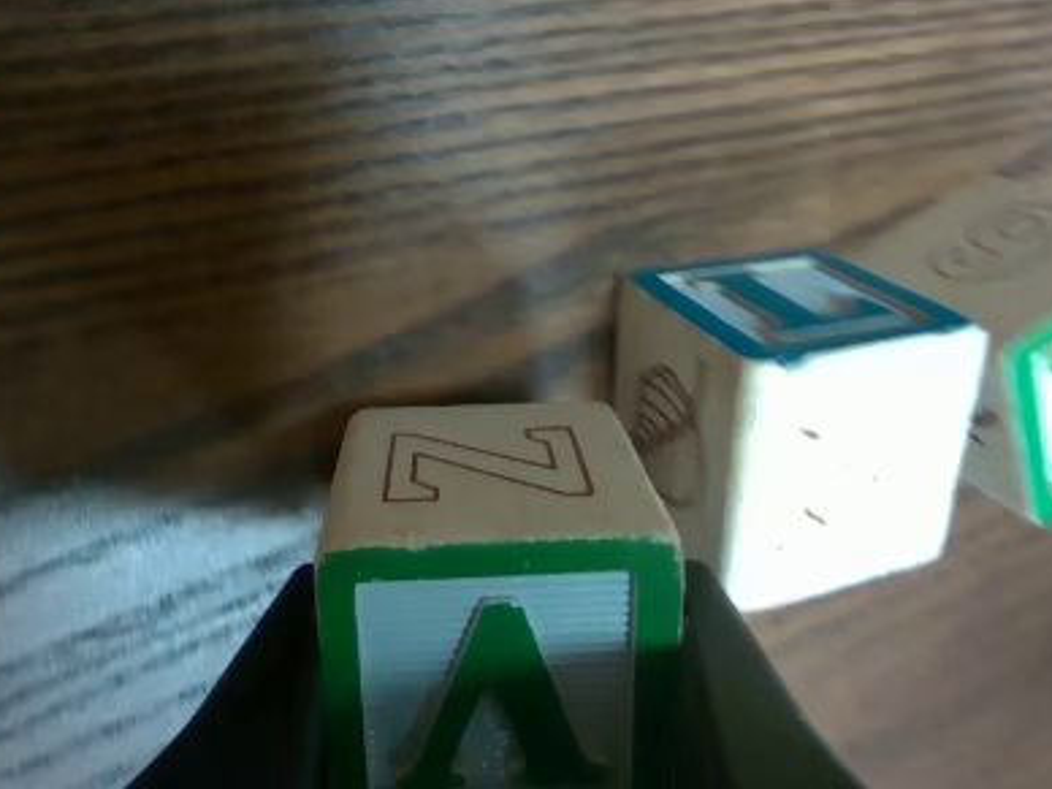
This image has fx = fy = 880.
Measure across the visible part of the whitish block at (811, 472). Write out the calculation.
Actual span ≈ 4.1 cm
Opposite edges: (786, 252), (826, 594)
Span in pixels = √((826 - 786)² + (594 - 252)²) = 344 px
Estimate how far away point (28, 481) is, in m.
0.10
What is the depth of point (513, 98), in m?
0.10
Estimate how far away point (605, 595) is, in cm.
7.3
